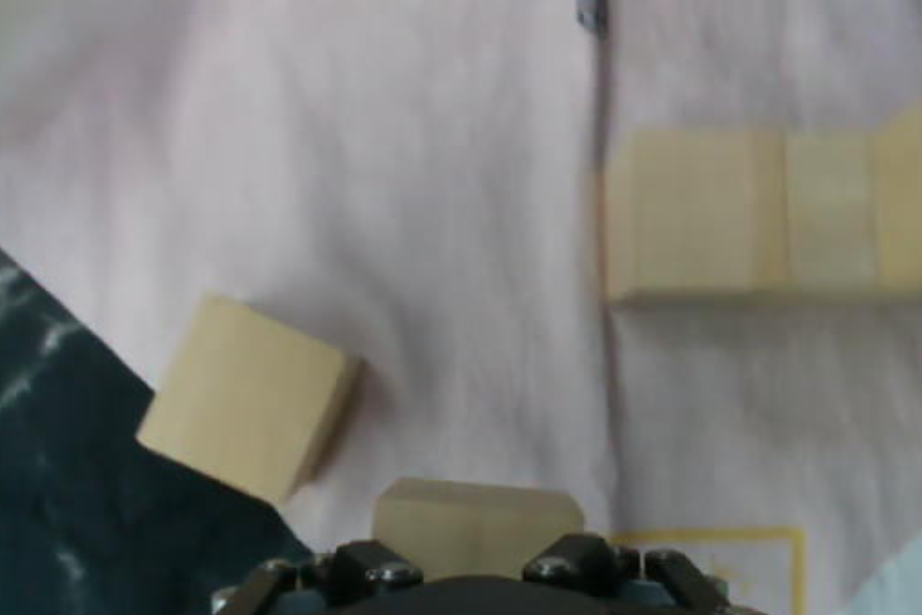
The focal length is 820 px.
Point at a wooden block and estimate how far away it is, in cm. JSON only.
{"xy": [250, 399], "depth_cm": 30.4}
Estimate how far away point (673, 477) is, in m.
0.36
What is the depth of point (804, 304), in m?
0.36
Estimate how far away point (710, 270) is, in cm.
31.0
